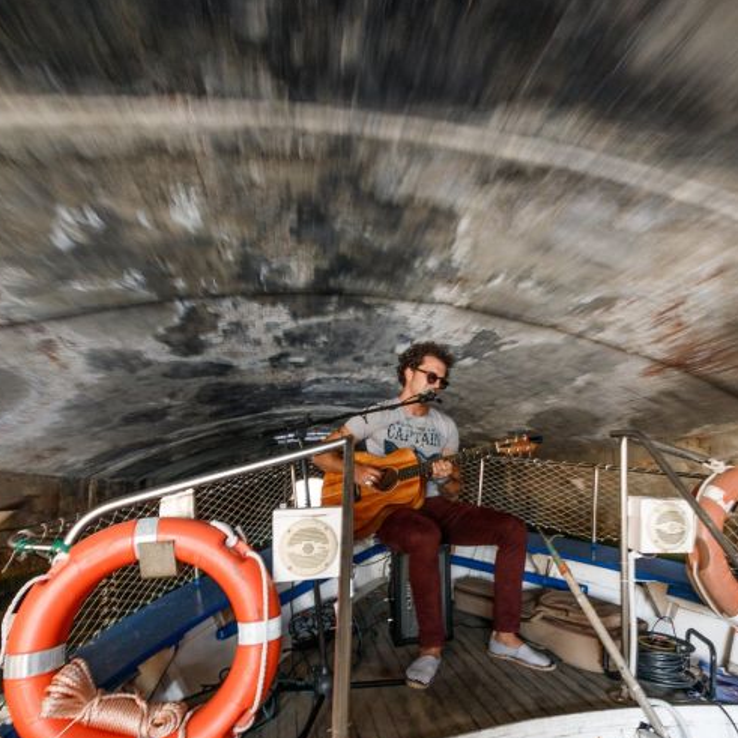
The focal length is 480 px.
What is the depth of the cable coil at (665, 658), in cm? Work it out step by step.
Edge pixels: (636, 673), (696, 673)
True size ≈ 28.3 cm
Size in the image = 696 - 636 = 60 px
Depth = focal length × true size / size in the image = 480 × 28.3 / 60 = 226.4 cm
